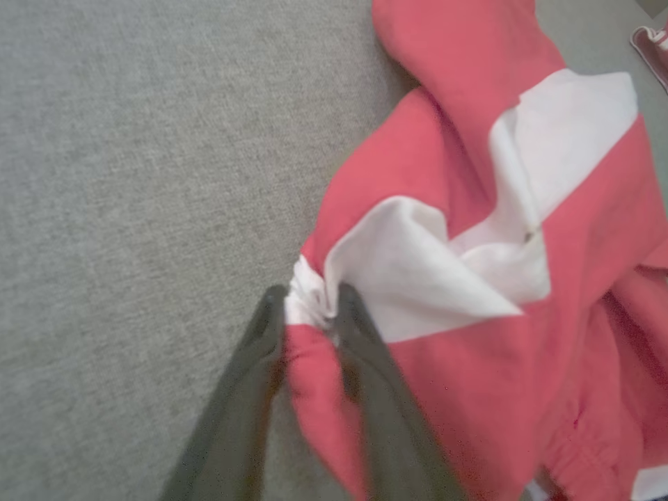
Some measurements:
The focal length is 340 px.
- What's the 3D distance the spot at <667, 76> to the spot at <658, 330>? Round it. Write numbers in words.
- Thirty-three centimetres
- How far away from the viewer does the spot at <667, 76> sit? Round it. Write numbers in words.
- Thirty-two centimetres
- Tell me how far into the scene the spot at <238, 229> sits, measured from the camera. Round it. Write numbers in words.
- Eleven centimetres
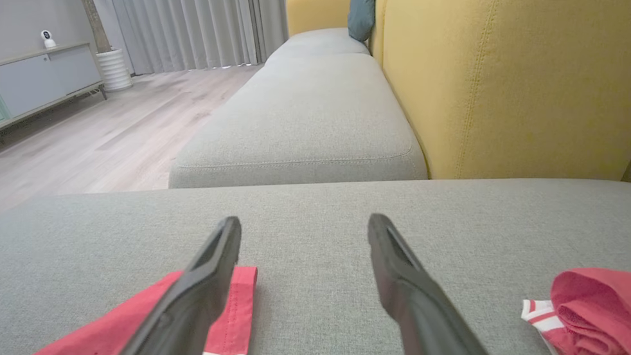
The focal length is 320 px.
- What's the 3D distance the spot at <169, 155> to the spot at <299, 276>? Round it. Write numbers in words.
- One hundred forty-nine centimetres
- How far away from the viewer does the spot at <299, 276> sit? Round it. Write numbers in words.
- Thirty centimetres
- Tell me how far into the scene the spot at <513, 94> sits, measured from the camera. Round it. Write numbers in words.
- Forty-nine centimetres
